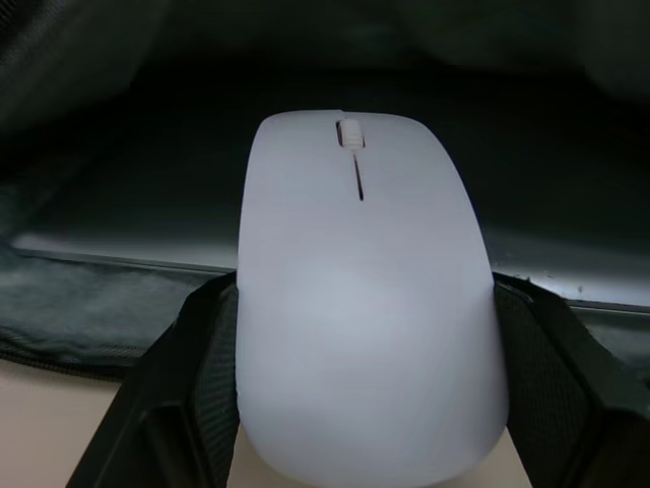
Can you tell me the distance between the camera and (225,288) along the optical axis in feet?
0.265

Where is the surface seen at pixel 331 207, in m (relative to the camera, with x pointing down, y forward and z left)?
(-0.008, 0.093, -0.001)

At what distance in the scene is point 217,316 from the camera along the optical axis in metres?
0.072

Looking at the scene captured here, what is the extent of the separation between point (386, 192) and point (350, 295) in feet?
0.100

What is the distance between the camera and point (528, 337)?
71 millimetres

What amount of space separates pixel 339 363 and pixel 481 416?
2.9 cm

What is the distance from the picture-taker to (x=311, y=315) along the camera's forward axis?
0.253 ft

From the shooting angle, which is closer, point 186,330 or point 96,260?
point 186,330

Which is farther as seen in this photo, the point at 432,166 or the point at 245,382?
the point at 432,166

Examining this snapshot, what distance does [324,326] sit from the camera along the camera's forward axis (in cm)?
7.6

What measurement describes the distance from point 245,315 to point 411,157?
0.201ft

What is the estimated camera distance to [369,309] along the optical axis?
78mm

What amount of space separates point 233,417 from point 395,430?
30 mm

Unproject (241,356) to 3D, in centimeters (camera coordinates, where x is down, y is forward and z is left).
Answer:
(2.2, 7.7, 1.6)

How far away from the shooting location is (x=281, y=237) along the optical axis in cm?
8.8

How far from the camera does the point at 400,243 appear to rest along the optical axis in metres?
0.087

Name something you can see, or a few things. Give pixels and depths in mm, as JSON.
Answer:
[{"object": "mouse", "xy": [366, 295], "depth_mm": 79}]
